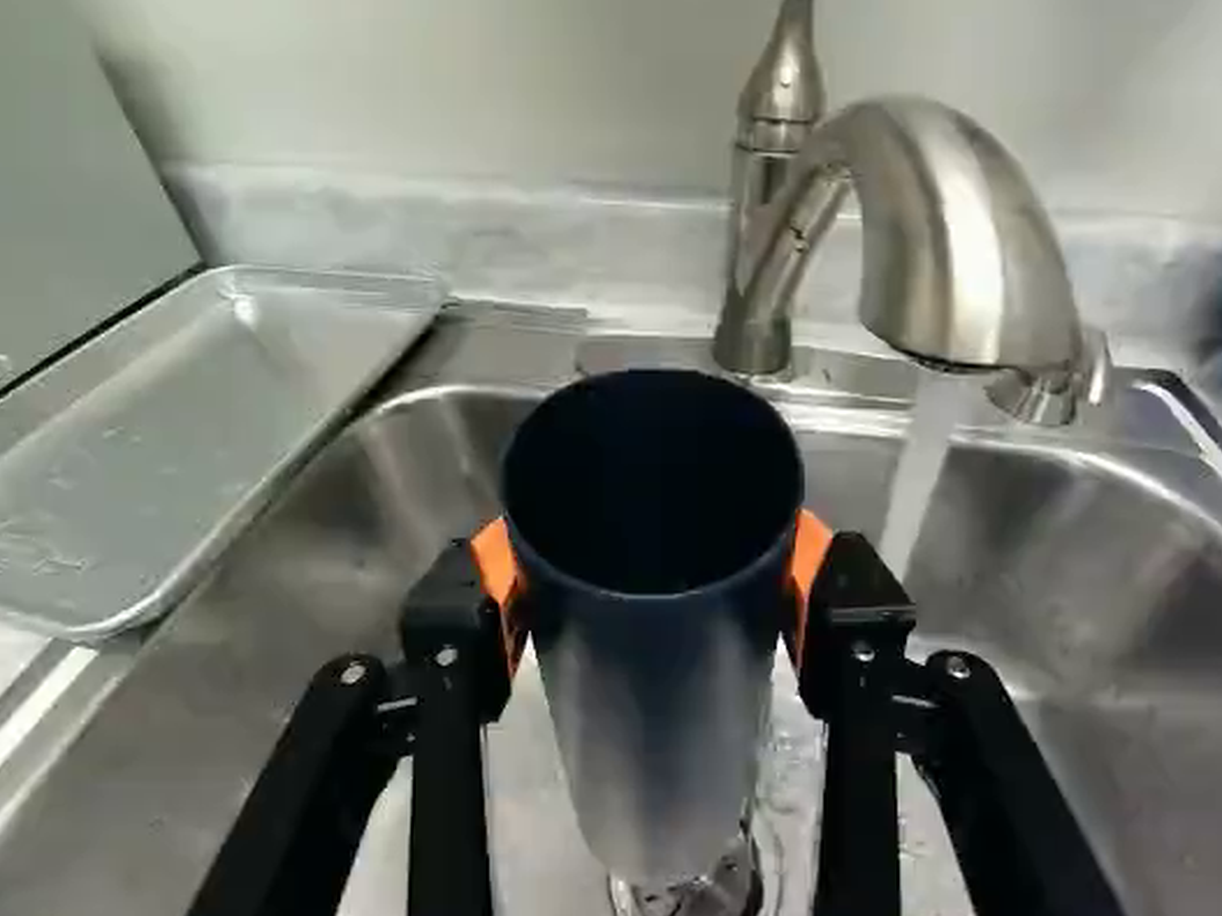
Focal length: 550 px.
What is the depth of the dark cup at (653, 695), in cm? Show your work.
Real size ≈ 16.8 cm
Endpoints: (653, 372), (653, 882)
Size in pixels = 882 - 372 = 510 px
Depth = focal length × real size / size in pixels = 550 × 16.8 / 510 = 18.1 cm
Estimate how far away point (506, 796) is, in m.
0.389
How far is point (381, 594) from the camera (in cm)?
39.8
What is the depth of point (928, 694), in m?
0.118
